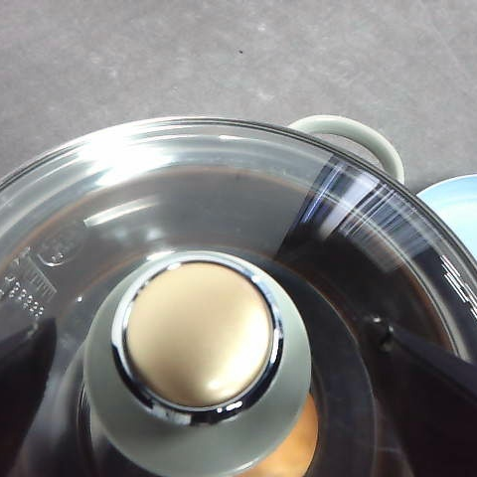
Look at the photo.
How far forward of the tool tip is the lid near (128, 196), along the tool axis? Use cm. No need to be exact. Still 10cm.
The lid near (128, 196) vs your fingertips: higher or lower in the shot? In the shot, the lid near (128, 196) appears higher than the fingertips.
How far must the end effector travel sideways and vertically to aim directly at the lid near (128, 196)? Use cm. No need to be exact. 4cm to the left and 1cm up, roughly.
